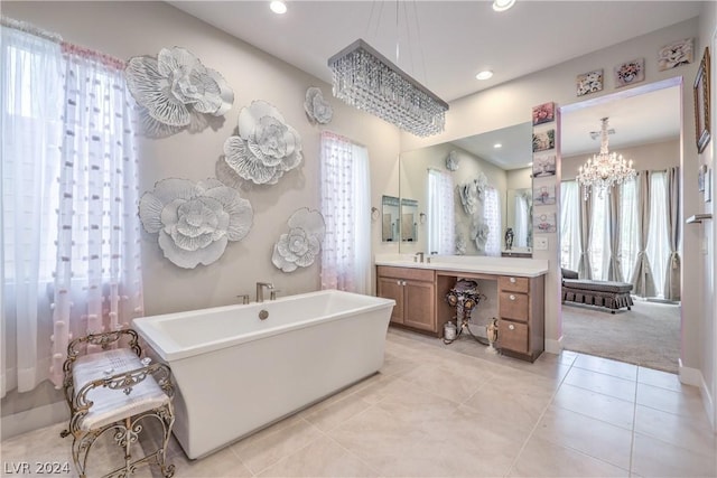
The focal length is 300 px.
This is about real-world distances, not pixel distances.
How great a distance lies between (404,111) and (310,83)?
1.51 metres

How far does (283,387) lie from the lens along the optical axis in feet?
6.43

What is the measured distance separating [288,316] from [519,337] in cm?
222

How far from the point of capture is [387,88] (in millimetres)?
2211

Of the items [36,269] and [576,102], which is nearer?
[36,269]

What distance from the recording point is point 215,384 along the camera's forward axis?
5.46ft

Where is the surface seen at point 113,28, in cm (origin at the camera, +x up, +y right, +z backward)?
(150, -174, -216)

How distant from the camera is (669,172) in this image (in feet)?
17.9

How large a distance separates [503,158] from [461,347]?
2.26 m

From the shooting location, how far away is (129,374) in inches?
58.1

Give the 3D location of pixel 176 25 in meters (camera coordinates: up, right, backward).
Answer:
(1.72, -1.46, -2.44)

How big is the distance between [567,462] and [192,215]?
9.53ft

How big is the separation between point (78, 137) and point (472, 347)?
12.5ft

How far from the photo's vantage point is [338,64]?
2066 mm

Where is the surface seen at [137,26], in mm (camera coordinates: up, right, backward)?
(1580, -1642, -2254)

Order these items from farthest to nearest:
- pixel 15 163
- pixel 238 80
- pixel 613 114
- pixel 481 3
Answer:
pixel 613 114 > pixel 238 80 > pixel 481 3 > pixel 15 163

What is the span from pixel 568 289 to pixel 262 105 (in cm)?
555

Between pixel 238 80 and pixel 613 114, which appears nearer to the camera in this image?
pixel 238 80

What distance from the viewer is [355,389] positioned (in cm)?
240

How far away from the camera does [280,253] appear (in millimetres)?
3066

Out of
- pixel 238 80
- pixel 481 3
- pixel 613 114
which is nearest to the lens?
pixel 481 3

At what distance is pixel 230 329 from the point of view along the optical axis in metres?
2.51

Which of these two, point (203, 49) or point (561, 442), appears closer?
point (561, 442)
